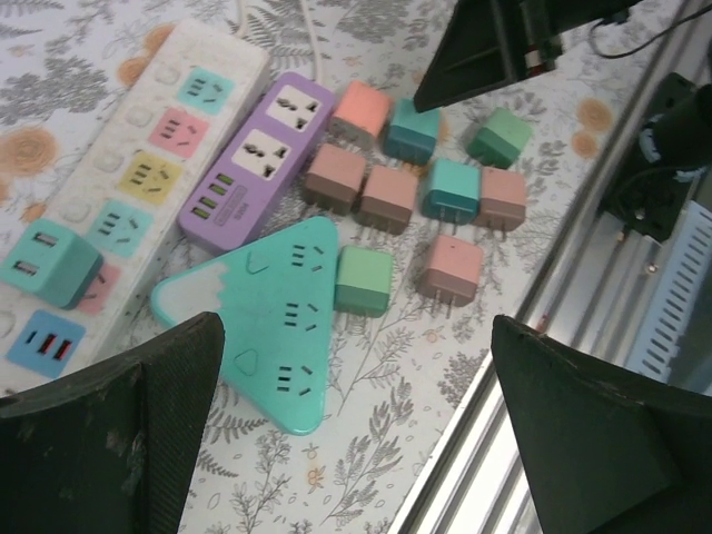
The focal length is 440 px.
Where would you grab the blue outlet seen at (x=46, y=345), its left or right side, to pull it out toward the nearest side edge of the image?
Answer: left
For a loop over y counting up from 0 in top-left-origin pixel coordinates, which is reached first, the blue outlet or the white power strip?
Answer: the white power strip
